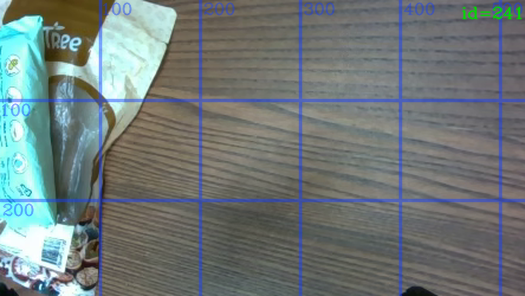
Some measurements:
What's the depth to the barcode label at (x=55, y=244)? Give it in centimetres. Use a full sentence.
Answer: The barcode label at (x=55, y=244) has a depth from the camera of 24.1 centimeters.
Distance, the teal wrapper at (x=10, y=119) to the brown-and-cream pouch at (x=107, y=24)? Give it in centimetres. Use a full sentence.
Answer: The teal wrapper at (x=10, y=119) and the brown-and-cream pouch at (x=107, y=24) are 8.8 centimeters apart.
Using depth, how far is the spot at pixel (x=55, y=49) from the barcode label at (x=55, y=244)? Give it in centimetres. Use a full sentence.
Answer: The distance separating the spot at pixel (x=55, y=49) and the barcode label at (x=55, y=244) is roughly 12.9 centimeters.
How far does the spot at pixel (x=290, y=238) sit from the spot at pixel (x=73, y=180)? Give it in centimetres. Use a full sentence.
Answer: Measured in 3D, the distance from the spot at pixel (x=73, y=180) to the spot at pixel (x=290, y=238) is 14.8 centimeters.
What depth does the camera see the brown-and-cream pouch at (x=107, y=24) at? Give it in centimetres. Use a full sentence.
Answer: Along the camera's viewing axis, the brown-and-cream pouch at (x=107, y=24) is 24.7 centimeters out.
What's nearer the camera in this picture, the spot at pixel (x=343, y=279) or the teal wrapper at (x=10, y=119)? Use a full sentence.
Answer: Between the spot at pixel (x=343, y=279) and the teal wrapper at (x=10, y=119), the one closer to the camera is the teal wrapper at (x=10, y=119).
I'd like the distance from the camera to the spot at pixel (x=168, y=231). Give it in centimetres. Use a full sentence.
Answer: The scene depth at the spot at pixel (x=168, y=231) is 26.4 centimeters.
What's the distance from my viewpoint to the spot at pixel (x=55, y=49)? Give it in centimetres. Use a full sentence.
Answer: From the lens, the spot at pixel (x=55, y=49) is about 23.5 centimeters away.
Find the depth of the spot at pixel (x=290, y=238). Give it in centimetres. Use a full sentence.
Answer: The camera sees the spot at pixel (x=290, y=238) at a depth of 25.4 centimeters.
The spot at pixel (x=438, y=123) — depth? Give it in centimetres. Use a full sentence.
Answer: The photo places the spot at pixel (x=438, y=123) at a depth of 24.7 centimeters.
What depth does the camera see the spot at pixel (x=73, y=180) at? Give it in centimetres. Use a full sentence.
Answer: From the look of it, the spot at pixel (x=73, y=180) is 23.7 centimeters from the camera.
